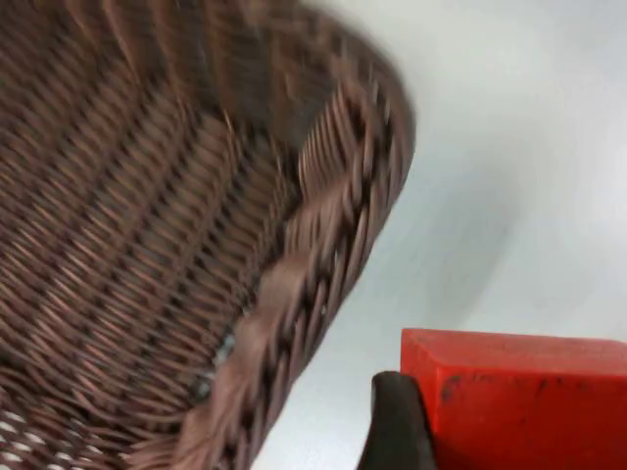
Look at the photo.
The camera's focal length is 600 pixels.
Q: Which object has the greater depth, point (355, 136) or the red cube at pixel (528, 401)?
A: point (355, 136)
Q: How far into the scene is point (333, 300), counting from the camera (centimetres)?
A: approx. 17.2 cm
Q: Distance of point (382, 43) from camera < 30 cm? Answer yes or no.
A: yes
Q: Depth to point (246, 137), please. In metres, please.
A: approx. 0.229 m
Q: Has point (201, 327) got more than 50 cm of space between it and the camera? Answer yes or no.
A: no
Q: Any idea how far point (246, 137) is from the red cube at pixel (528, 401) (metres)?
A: approx. 0.162 m
